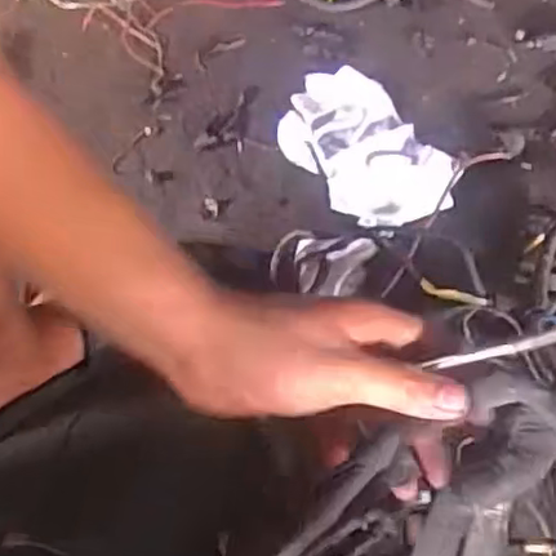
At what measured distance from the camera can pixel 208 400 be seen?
14.62 inches

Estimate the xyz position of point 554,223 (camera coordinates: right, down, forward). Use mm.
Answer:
(289, -57, 814)

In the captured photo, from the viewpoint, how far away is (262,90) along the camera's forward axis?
93.3 centimetres

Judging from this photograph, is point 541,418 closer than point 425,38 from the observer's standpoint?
Yes

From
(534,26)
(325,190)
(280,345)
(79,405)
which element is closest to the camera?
(280,345)

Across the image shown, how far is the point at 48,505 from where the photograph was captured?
74.3cm

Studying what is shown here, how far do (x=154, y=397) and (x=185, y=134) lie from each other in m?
0.32

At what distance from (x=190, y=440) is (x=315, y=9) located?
0.57 m

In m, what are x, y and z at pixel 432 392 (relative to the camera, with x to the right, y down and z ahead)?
(0.071, 0.052, 0.359)

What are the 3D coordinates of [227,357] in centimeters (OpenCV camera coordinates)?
(-2.2, 3.5, 35.0)

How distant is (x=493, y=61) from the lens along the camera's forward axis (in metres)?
0.94

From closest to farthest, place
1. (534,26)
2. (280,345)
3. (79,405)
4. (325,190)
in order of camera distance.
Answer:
(280,345) → (79,405) → (325,190) → (534,26)

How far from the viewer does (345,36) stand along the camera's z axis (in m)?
0.97

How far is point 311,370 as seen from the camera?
0.35m

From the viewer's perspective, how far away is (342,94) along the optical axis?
921mm

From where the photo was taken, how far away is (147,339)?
36.6 centimetres

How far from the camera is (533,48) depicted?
93.6 cm

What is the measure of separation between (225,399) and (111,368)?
453 millimetres

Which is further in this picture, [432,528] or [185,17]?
[185,17]

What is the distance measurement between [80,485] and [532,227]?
0.52m

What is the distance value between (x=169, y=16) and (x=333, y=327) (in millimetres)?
752
